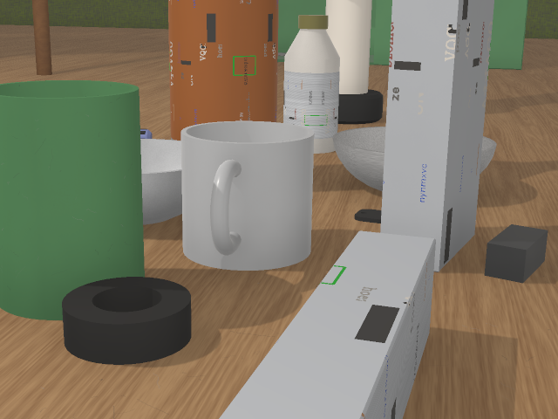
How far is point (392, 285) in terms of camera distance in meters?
0.309

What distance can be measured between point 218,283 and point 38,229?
108mm

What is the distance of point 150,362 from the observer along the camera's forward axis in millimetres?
348

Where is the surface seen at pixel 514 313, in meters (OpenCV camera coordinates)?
(0.121, 0.053, 0.408)

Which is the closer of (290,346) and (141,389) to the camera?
(290,346)

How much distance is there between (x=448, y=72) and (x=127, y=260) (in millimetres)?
200

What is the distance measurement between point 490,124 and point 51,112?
74.3 centimetres

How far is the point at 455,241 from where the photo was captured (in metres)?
0.492

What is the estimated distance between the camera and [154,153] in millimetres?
623

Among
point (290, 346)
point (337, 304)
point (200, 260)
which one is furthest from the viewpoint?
point (200, 260)

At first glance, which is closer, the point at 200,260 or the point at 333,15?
the point at 200,260

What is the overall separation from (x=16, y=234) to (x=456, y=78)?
248 millimetres

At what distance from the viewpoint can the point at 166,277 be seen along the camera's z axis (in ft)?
1.483

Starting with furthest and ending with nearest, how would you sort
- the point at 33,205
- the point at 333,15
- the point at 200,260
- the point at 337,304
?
1. the point at 333,15
2. the point at 200,260
3. the point at 33,205
4. the point at 337,304

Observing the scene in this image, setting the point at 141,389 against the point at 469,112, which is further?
the point at 469,112

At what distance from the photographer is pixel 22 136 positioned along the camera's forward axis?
0.368 metres

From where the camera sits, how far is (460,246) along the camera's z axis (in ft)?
1.663

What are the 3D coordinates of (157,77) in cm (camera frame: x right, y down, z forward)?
(-22.6, -24.6, 148.1)

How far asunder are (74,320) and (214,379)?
0.221ft

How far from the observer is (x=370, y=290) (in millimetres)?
303

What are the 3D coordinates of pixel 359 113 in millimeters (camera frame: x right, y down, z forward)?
(100, -119, 982)

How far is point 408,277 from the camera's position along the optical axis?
1.043 feet
